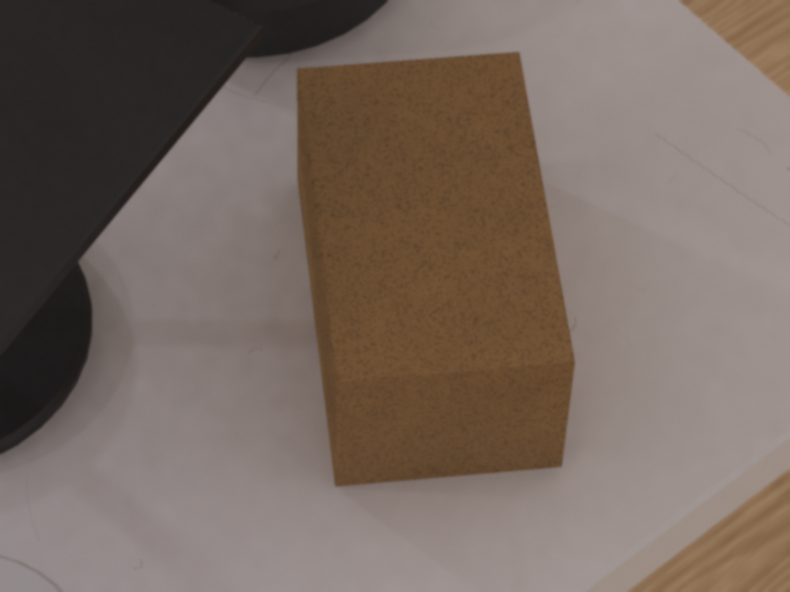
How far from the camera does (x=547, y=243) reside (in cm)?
108.3

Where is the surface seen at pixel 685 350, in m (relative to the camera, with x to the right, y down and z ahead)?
(0.107, 0.020, 1.142)

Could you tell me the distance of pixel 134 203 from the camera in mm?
1175

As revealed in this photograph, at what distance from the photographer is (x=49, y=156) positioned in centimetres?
101.3

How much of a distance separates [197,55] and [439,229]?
11.0 centimetres

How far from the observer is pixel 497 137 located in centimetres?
110.9

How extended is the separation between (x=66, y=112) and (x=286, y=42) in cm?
19.9

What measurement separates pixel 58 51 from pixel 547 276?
18.6 cm

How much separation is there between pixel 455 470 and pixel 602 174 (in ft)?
0.49

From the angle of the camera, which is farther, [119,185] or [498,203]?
[498,203]

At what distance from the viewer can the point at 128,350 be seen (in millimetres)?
1137

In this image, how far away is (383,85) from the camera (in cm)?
112.2

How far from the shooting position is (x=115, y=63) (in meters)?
1.04

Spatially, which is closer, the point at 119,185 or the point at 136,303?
the point at 119,185

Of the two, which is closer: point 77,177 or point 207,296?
point 77,177

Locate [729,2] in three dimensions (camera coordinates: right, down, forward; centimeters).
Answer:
(26.8, -23.6, 248.2)

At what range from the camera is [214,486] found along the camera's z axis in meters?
1.10

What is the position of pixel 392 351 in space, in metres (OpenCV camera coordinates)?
(-0.001, 0.019, 1.055)

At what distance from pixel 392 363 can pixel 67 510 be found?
0.13 metres

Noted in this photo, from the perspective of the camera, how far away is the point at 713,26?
2.47m

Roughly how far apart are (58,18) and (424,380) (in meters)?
0.17
